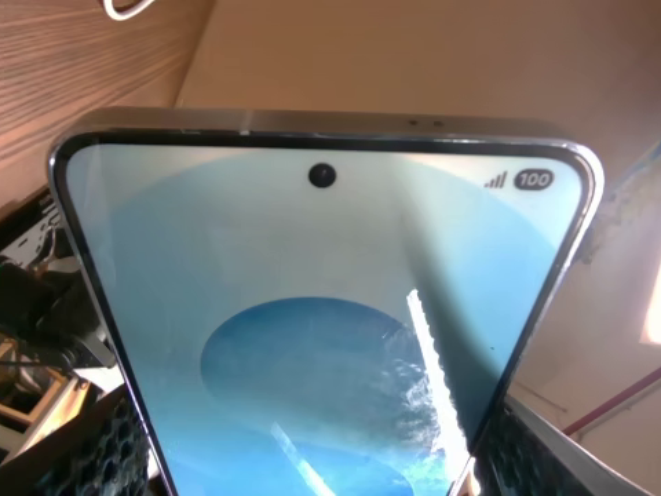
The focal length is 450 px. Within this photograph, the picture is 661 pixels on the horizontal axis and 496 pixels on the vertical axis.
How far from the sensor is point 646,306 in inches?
71.68

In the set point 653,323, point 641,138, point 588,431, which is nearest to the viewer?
point 641,138

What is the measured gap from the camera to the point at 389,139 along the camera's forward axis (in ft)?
0.18

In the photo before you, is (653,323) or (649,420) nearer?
(653,323)

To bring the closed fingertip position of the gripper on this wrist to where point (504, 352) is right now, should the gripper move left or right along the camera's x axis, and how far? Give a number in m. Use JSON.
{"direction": "right", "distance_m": 0.034}

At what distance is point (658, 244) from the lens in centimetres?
193.4

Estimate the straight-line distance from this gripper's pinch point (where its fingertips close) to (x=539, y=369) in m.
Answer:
2.55

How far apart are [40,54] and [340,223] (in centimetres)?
43.2

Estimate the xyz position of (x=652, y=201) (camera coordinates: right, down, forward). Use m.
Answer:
(1.424, -0.205, 2.016)

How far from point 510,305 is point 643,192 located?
2.42 metres

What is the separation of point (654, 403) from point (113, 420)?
2.53m

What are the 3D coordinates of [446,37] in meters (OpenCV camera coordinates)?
(0.189, -0.342, 0.731)

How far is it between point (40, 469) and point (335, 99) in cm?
81.2

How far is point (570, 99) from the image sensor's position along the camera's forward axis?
2.471 feet

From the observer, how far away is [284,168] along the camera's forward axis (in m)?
0.06

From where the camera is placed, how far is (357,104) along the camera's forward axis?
80.9 centimetres

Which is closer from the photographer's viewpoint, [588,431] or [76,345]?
[76,345]

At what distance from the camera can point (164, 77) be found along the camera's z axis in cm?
71.9

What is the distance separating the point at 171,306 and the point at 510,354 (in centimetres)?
5.6

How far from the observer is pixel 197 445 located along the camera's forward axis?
0.09 m

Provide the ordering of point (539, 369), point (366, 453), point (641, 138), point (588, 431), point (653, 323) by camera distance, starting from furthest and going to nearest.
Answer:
1. point (539, 369)
2. point (588, 431)
3. point (653, 323)
4. point (641, 138)
5. point (366, 453)

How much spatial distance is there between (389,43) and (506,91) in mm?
214

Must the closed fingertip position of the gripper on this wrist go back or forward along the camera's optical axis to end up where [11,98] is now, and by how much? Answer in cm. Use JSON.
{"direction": "forward", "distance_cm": 27.1}

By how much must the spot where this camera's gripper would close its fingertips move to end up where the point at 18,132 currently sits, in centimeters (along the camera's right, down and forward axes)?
(-28.8, -14.2, 30.9)

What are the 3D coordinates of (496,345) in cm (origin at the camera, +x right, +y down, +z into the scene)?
(2.7, 1.6, 7.4)

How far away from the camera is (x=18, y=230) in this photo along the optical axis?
1.552 feet

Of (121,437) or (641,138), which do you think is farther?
(641,138)
